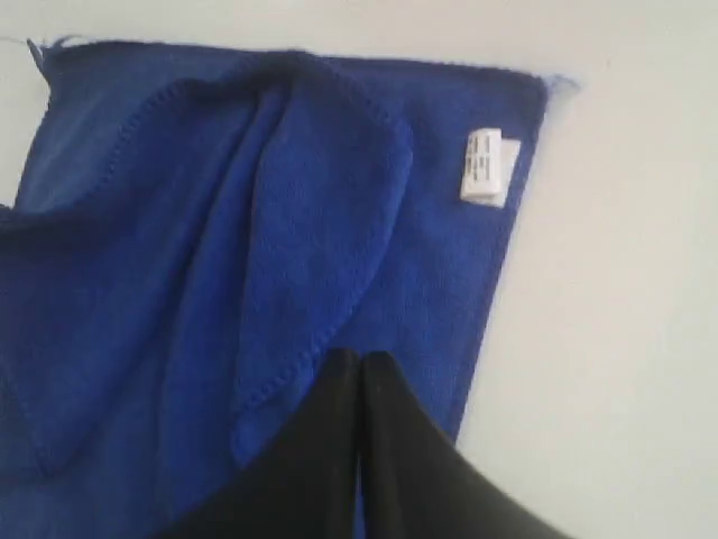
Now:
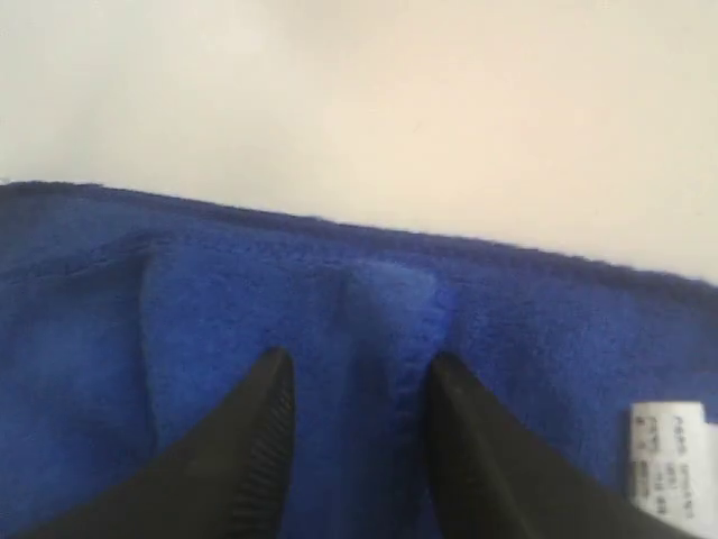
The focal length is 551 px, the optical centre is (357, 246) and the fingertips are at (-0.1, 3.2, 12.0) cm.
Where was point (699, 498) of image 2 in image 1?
[492, 171]
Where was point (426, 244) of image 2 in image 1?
[374, 65]
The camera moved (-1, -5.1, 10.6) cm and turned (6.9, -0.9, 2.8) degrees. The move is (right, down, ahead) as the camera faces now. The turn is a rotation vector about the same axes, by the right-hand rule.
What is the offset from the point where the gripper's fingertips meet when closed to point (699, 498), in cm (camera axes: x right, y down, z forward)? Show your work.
In image 1: (492, 171)
Lens distortion: small
Without the rotation = (492, 171) rotated by (-6.9, 0.9, -2.8) degrees = (498, 231)
Shift in y = 231 - 498 = -267 px
Pixels from centre = 231 - 246 = -15 px
Depth = (focal length × move down - pixels from centre × move ahead) / shift = (551 × (-5.1) - (-15) × 10.6) / (-267) = (-2810.1 - (-159)) / (-267) = -2651.1 / (-267) = 9.9 cm
Right of the camera = (x - centre x) × depth / focal length = (699 - 357) × 9.9 / 551 = 6.1 cm
Down from the camera = (y - centre y) × depth / focal length = (498 - 246) × 9.9 / 551 = 4.5 cm
From the fingertips = (right, down, depth) - fingertips = (6.1, 4.5, 9.9) - (-0.1, 3.2, 12.0) = (6.2, 1.3, -2.1) cm
If I closed now, would that point be between the fingertips? no
